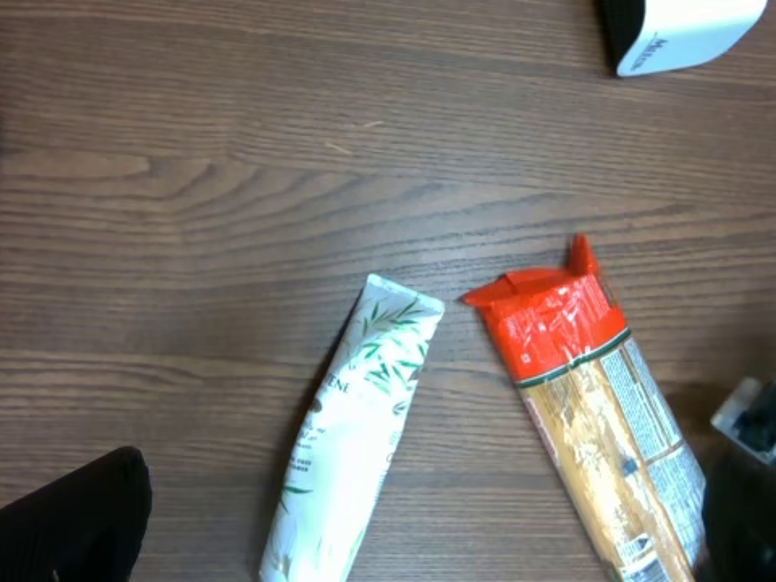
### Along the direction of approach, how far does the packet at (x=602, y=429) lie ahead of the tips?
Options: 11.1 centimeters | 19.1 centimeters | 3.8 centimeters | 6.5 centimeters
19.1 centimeters

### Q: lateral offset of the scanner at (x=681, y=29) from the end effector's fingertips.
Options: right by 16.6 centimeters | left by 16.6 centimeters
right by 16.6 centimeters

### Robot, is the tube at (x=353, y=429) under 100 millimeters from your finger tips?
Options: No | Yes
No

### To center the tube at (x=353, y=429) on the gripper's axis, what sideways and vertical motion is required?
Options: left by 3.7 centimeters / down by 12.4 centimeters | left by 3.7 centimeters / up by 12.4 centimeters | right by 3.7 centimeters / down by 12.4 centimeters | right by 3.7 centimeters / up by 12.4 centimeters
left by 3.7 centimeters / down by 12.4 centimeters

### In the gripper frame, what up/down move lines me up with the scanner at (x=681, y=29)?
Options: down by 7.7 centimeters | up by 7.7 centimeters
up by 7.7 centimeters

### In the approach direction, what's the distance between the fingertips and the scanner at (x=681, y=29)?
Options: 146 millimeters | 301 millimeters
301 millimeters

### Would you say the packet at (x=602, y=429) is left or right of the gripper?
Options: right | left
right

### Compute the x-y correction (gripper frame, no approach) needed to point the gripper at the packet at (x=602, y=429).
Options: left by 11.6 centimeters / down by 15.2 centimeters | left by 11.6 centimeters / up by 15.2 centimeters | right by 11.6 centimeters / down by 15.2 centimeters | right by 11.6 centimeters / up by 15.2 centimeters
right by 11.6 centimeters / down by 15.2 centimeters

